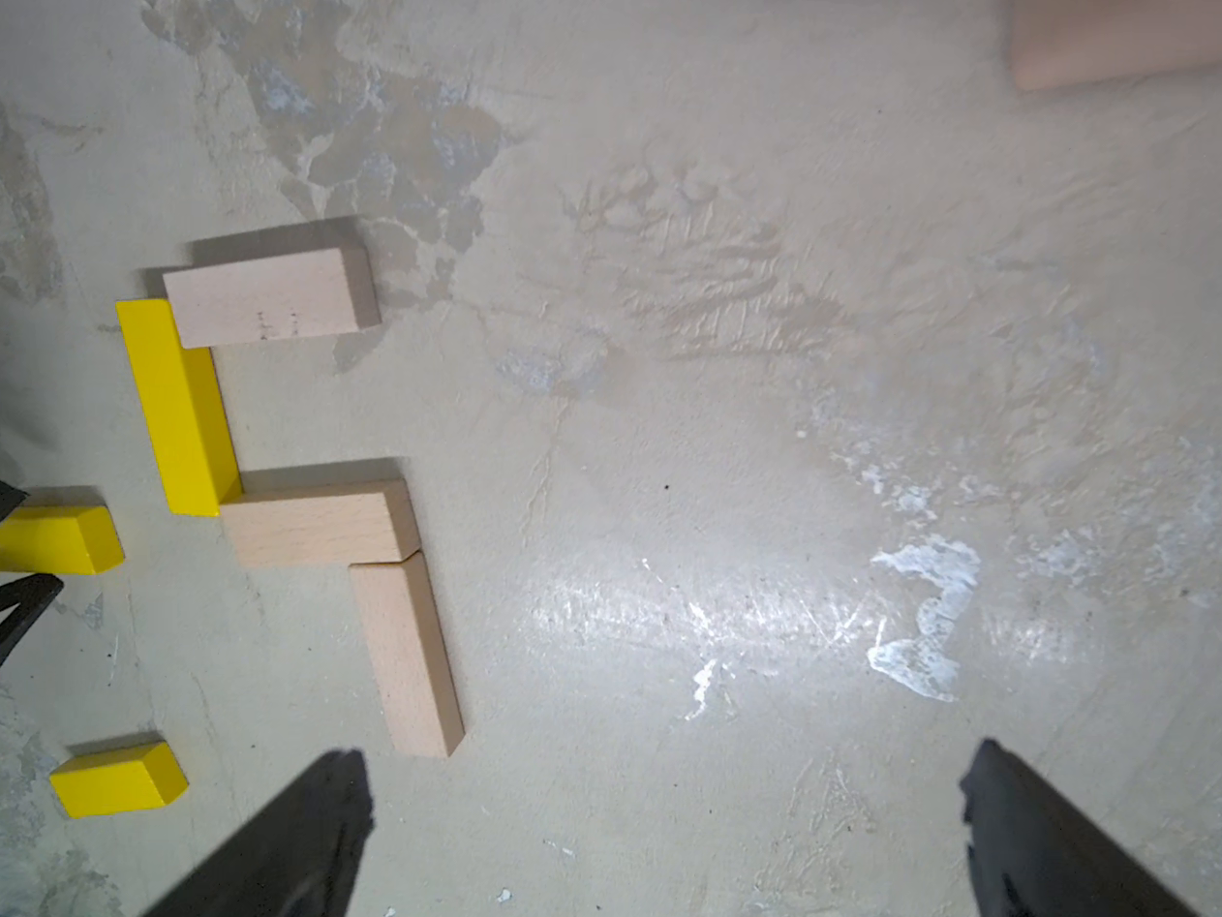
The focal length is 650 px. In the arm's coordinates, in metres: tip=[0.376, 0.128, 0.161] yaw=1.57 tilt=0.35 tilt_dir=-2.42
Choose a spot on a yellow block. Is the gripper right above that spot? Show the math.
Yellow block: at (174, 373)
Going straight down, the gripper lands at: (765, 497)
Offset right in the picture ~ -0.248 m
Offset up in the picture ~ 0.036 m
Picture right, in the arm's axes = (cos(yaw), sin(yaw)) = (cos(1.57), sin(1.57)) = (0.001, 1.000)
Picture up, in the arm's axes = (-sin(yaw), cos(yaw)) = (-1.000, 0.001)
Move = offset right * picture right + offset up * picture up = -0.248 * (0.001, 1.000) + 0.036 * (-1.000, 0.001) = (-0.036, -0.248) m
Target = tip + move = (0.376, 0.128) + (-0.036, -0.248) = (0.340, -0.120) m
Distance to move = sqrt((-0.036)**2 + (-0.248)**2) = 0.251 m
Lined up (within 0.02 m)? 0.251 >= 0.02, so no
